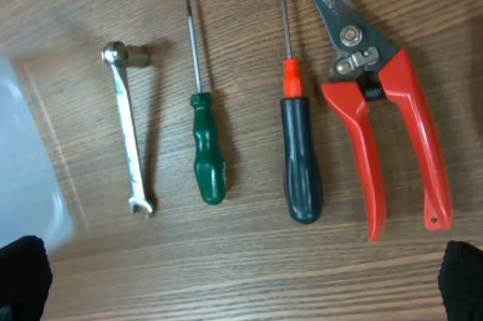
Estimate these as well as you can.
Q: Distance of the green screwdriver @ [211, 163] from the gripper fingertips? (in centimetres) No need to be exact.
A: Approx. 16 cm
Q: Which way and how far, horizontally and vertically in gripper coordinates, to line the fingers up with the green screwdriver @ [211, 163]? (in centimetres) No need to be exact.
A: Left by 2 cm, then down by 7 cm
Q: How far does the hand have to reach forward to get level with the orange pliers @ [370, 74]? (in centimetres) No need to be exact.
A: Approx. 15 cm
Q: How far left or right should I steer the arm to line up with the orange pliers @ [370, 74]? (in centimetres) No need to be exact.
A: Right by 7 cm
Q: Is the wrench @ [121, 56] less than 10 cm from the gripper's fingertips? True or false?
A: False
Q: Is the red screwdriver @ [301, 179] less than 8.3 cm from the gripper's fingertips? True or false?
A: False
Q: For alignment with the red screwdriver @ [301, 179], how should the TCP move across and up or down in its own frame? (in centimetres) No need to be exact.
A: Right by 3 cm, then down by 6 cm
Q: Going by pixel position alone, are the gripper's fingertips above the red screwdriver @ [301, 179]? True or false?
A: False
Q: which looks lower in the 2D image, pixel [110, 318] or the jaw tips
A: Pixel [110, 318]
